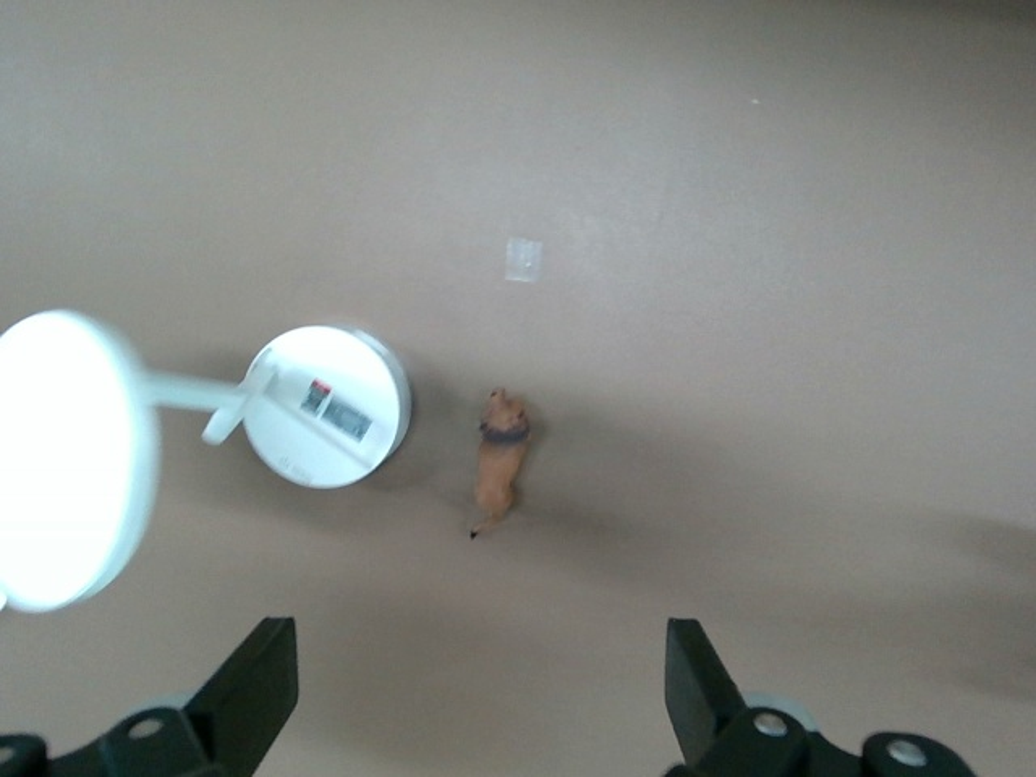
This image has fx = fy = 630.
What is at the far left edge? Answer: A bright, round white lamp head
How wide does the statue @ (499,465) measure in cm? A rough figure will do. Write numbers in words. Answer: Three centimetres
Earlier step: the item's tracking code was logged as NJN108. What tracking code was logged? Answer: NJN108
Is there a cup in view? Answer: No, there's no cup.
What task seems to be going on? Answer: A two-fingered gripper seems to be approaching a small animal figurine, perhaps to pick it up.
